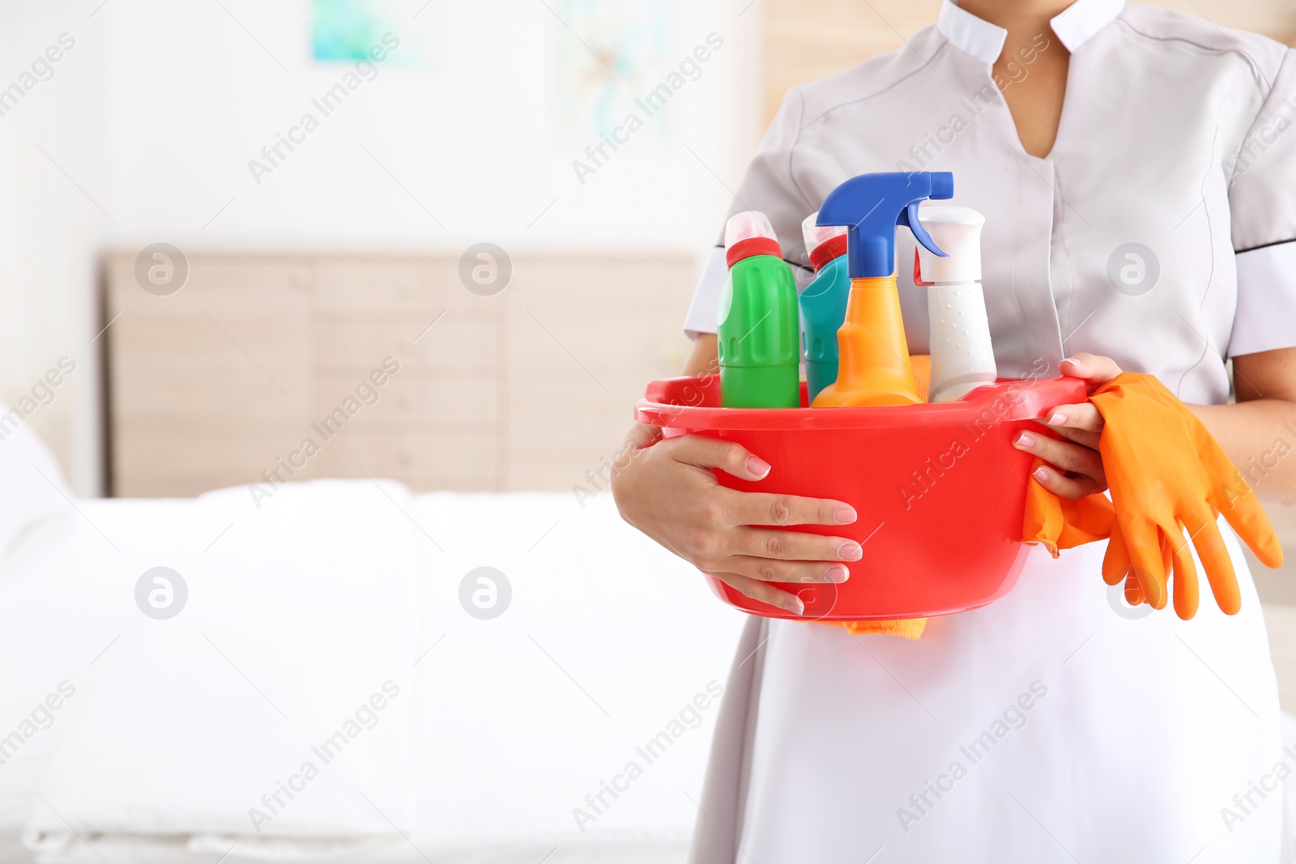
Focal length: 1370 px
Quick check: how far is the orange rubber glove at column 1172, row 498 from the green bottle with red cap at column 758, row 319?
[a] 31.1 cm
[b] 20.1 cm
a
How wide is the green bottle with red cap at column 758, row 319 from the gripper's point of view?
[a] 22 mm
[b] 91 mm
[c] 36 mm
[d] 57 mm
d
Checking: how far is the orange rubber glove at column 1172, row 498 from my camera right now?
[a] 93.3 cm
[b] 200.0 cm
a
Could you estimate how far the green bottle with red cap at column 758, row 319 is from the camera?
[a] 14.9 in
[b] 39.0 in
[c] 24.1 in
b
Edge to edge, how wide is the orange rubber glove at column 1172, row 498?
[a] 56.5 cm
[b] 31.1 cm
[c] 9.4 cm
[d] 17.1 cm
c
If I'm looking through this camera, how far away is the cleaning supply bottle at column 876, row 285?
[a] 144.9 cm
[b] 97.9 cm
b
